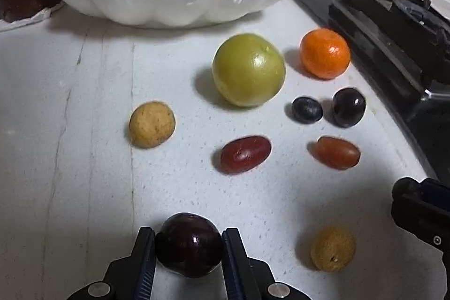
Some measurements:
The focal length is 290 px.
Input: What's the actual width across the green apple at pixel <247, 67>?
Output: 46 millimetres.
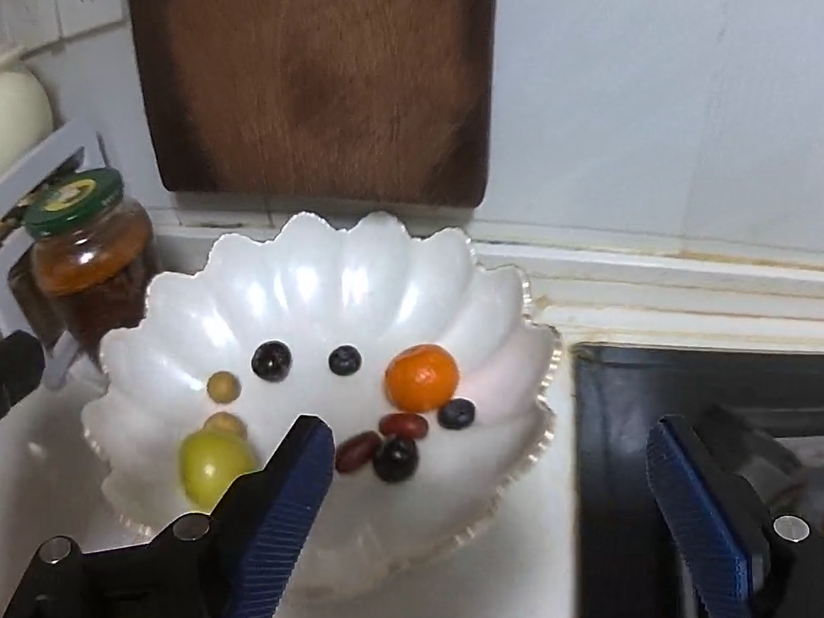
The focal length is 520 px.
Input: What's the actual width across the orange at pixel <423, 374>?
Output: 46 millimetres.
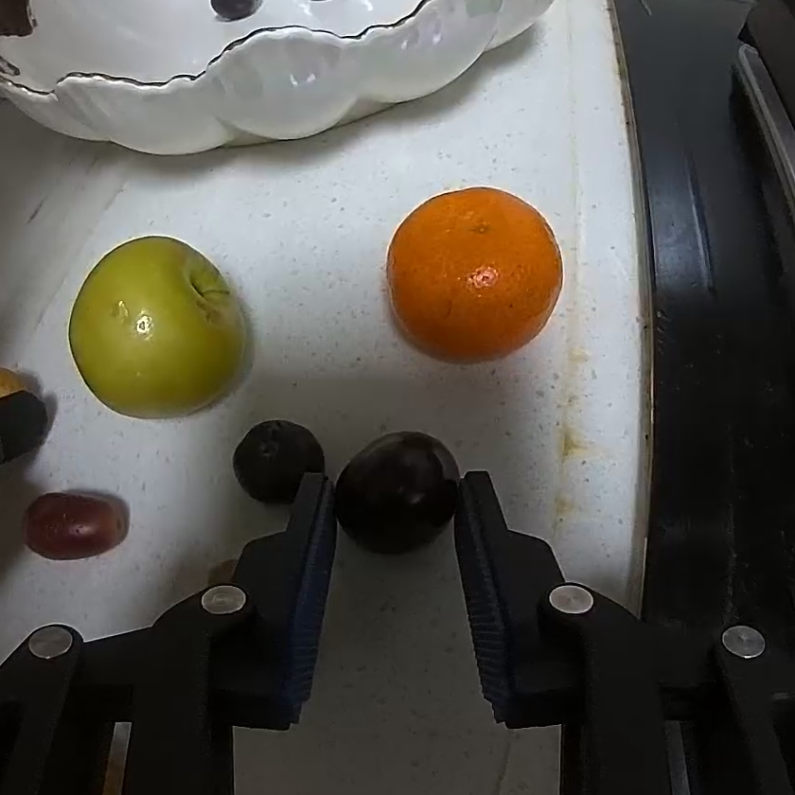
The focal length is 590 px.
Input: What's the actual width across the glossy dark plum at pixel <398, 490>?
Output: 28 millimetres.
